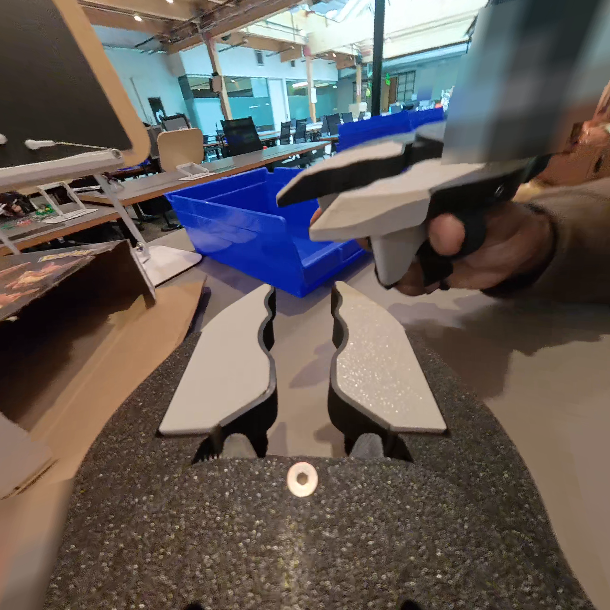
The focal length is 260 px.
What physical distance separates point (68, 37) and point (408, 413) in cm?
59.5

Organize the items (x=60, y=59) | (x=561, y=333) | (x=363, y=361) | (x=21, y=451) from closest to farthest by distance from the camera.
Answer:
(x=363, y=361)
(x=21, y=451)
(x=561, y=333)
(x=60, y=59)

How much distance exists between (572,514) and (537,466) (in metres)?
0.022

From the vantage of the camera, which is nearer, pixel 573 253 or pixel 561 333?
pixel 573 253

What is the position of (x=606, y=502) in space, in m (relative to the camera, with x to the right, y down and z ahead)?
(0.155, 0.101, 0.131)

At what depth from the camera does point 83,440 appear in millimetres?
185

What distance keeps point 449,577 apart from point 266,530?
0.094 ft

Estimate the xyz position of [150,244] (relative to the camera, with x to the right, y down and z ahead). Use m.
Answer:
(-0.317, -0.123, 0.524)

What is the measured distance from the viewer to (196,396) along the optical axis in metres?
0.070

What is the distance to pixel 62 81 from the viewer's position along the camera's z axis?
1.130 ft

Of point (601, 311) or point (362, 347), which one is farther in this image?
point (601, 311)

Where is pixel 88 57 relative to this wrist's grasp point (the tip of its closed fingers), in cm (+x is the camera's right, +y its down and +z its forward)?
(-30.7, -34.2, 21.9)

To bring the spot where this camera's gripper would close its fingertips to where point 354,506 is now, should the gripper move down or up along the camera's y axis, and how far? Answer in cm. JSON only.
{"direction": "down", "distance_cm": 4.6}

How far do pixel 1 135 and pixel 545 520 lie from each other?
53.4 cm

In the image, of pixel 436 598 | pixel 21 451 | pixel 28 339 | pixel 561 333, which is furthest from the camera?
pixel 28 339

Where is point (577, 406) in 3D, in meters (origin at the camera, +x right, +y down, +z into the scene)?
(0.183, 0.068, 0.172)

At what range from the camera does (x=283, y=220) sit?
0.790ft

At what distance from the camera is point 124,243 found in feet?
1.008

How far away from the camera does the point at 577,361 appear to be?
19.9 centimetres

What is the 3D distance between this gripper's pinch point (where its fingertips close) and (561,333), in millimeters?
240

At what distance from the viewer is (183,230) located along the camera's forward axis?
0.575 meters

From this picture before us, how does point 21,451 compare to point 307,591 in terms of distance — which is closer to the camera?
point 307,591

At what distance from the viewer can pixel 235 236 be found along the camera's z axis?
0.324 m

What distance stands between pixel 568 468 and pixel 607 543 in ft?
0.107

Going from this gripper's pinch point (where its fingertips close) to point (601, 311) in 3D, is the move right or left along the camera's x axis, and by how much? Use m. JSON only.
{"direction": "right", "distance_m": 0.278}

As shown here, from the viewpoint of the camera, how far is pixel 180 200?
0.370 meters
